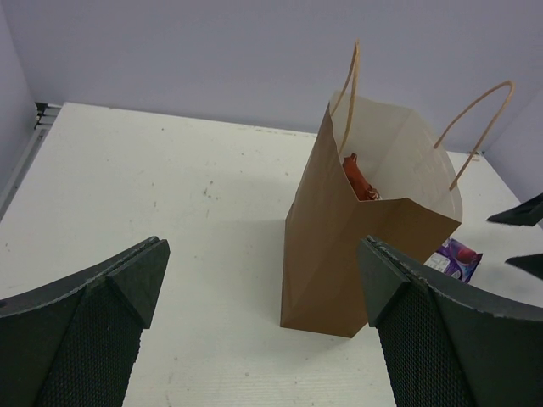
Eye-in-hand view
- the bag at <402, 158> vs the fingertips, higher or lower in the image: Higher
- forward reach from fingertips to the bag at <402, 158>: 26.9 cm
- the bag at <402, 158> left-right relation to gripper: Right
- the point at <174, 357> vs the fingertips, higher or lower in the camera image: Lower
